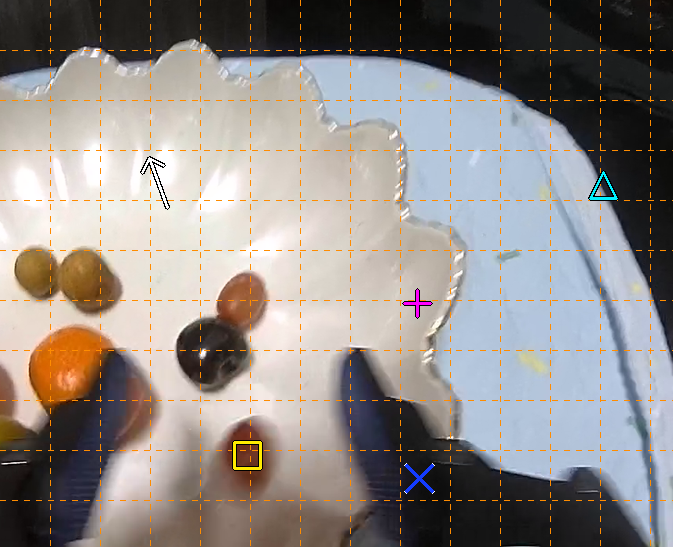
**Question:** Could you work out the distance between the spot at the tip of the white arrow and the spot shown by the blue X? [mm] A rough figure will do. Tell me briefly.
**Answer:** It's about 219mm.

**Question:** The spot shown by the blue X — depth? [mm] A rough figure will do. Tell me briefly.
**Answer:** Roughly 77mm.

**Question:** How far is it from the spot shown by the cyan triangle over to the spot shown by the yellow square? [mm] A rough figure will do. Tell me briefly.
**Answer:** Looks like 370mm.

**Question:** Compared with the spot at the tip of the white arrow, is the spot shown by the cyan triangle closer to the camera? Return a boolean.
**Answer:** false

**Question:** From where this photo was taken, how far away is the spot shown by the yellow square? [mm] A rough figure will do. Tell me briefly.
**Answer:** It's roughly 165mm from the lens.

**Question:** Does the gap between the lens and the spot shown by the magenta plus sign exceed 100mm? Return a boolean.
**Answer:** true

